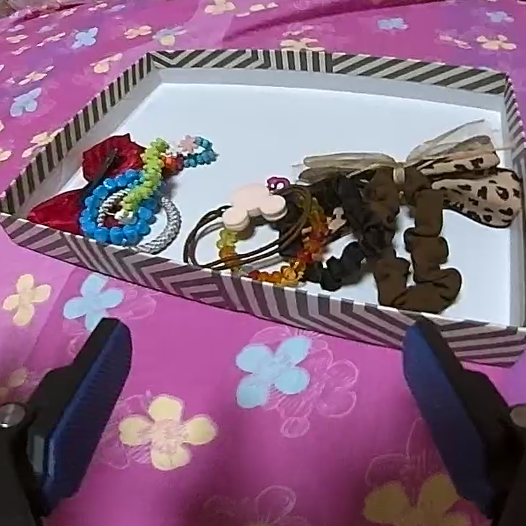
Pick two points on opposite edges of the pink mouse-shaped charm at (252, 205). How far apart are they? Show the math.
Physical span: about 3.6 cm
Edge pixels: (222, 215), (282, 196)
Apparent span = sqrt((282 - 222)^2 + (215 - 196)^2) = 63 px
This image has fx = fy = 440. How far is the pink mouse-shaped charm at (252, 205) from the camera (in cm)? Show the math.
Depth = focal length * physical span / apparent span = 440 * 3.6 / 63 = 25.1 cm
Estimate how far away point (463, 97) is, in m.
0.316
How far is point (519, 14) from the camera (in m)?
0.465
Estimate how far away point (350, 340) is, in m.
0.203
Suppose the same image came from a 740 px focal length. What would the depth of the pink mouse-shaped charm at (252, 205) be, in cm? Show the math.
Depth = focal length * physical span / apparent span = 740 * 3.6 / 63 = 42.3 cm
